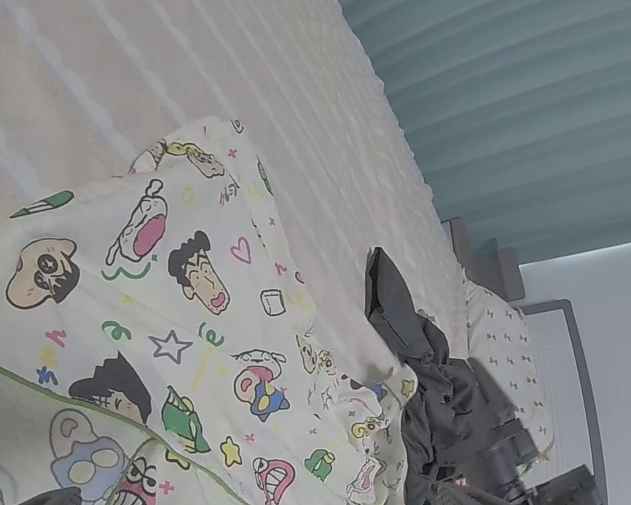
Query: is the spot at (163, 328) behind the spot at (387, 212) depth-wise
Write 1 for yes and 0 for no.
Result: 0
Query: I'm trying to tell which is farther from the camera, the spot at (565, 95) or the spot at (1, 101).
Result: the spot at (565, 95)
Query: For this image, determine the depth of the spot at (386, 36).
Result: 129.4 cm
